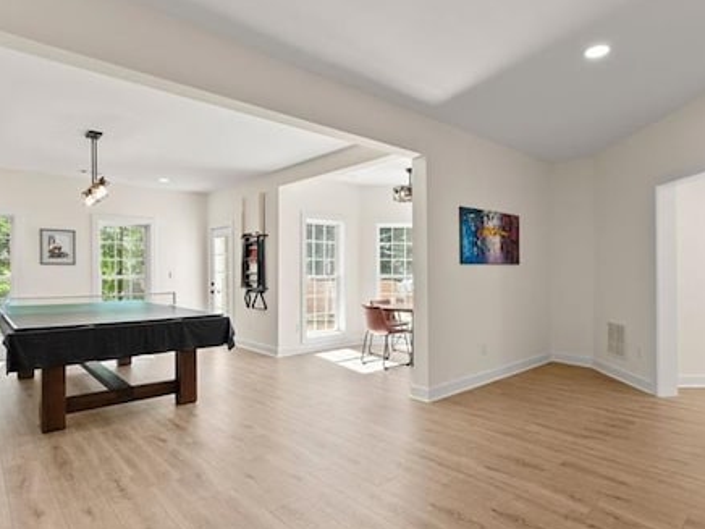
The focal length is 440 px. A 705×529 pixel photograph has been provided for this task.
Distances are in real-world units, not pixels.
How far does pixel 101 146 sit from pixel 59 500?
12.7 feet

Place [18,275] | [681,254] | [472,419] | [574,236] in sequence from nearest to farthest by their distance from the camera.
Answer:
1. [472,419]
2. [681,254]
3. [574,236]
4. [18,275]

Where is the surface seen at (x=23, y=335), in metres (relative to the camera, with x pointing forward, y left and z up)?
(3.15, 2.25, -0.49)

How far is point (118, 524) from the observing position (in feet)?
7.16

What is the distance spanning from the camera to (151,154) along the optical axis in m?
5.36

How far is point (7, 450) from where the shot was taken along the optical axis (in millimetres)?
3122

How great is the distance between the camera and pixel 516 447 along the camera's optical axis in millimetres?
2974

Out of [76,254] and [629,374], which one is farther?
[76,254]

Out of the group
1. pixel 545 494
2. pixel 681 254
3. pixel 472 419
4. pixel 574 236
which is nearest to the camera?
pixel 545 494

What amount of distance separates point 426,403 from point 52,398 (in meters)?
3.01

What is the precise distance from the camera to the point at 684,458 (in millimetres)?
2737

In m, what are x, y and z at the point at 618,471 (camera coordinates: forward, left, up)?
(2.58, -1.60, -1.24)

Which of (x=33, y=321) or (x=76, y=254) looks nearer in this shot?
(x=33, y=321)

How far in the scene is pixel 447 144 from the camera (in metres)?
4.31

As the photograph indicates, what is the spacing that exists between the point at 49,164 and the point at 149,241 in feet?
6.40

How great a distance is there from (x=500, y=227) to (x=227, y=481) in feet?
12.1

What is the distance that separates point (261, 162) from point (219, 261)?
8.99 ft

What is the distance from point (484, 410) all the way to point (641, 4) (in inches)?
122

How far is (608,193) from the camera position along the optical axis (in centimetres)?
487

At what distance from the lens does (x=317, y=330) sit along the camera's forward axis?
706cm

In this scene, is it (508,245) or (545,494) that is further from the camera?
(508,245)

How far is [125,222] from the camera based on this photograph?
24.0 feet

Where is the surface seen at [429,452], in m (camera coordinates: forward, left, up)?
(2.94, -0.52, -1.25)
